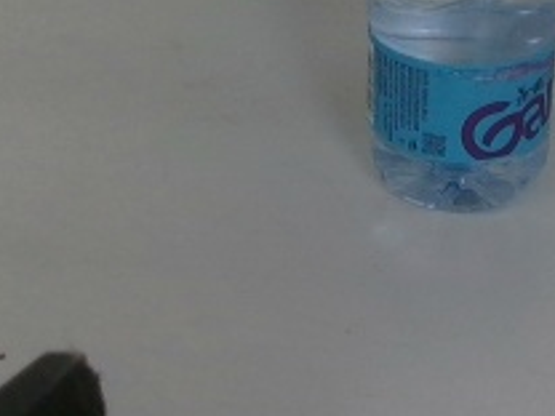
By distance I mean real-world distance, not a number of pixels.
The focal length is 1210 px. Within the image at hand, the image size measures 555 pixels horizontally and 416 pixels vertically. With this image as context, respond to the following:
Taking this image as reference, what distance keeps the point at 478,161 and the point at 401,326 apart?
66mm

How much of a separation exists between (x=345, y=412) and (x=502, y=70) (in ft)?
0.399

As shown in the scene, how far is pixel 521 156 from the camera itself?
41.0 centimetres

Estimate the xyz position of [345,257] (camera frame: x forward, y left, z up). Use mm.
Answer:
(407, -23, -17)

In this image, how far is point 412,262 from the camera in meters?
0.403

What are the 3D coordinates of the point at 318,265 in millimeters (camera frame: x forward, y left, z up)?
(404, -14, -19)

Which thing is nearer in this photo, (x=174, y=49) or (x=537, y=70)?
(x=537, y=70)

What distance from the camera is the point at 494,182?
0.412m

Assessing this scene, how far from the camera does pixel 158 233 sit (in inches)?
16.66

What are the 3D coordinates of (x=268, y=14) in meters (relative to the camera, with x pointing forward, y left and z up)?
(0.562, 0.005, 0.090)

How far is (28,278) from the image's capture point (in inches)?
15.97

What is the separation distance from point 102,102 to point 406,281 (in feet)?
0.547

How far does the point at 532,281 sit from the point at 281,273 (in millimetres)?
82

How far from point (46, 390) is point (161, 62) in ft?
1.393

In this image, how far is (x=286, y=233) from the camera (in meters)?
0.420

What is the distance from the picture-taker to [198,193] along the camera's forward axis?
44.2 cm

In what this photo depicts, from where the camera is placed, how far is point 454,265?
0.401 metres

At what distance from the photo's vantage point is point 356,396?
0.353 m

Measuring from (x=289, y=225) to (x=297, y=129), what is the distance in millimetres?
63
